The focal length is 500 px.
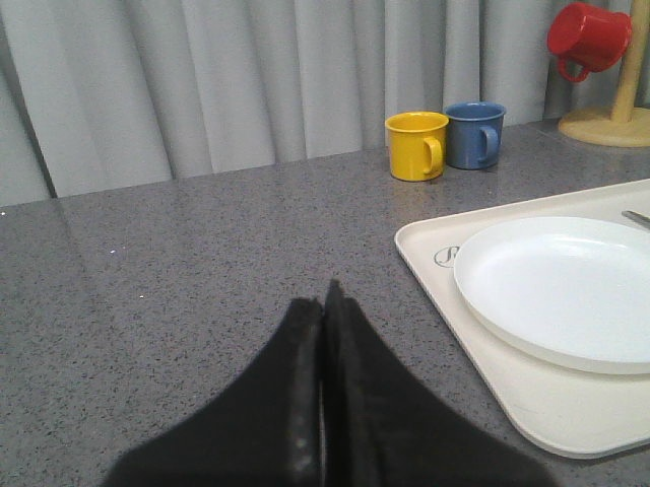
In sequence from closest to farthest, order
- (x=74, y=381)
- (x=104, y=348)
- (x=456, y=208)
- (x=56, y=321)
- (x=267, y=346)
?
(x=267, y=346) < (x=74, y=381) < (x=104, y=348) < (x=56, y=321) < (x=456, y=208)

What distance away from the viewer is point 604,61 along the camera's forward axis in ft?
2.083

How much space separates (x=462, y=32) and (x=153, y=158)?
0.458 m

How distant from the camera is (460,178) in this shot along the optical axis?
0.626 metres

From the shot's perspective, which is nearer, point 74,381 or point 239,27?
point 74,381

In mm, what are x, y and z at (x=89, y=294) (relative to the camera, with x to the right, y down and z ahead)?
(-219, 69, 466)

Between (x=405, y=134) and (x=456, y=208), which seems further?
(x=405, y=134)

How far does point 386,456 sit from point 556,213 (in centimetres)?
51.1

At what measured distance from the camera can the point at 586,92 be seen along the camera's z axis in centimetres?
78.0

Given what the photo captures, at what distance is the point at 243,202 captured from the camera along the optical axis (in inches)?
24.41

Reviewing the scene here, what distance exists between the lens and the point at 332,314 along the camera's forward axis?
113 millimetres

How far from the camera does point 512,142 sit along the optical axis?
71.7 centimetres

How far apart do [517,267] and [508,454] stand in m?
0.401

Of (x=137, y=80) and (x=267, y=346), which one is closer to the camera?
(x=267, y=346)

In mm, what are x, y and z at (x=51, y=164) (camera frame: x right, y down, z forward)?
(-361, -74, 660)

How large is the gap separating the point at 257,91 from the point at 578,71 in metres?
0.459

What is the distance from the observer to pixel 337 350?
3.78 inches

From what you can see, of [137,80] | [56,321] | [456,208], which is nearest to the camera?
[56,321]

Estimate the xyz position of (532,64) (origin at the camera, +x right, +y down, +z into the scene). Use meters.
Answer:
(0.302, -0.229, 0.733)

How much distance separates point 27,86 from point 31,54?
0.040 metres

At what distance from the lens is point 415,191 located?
0.602m

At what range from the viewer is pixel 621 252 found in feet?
1.418
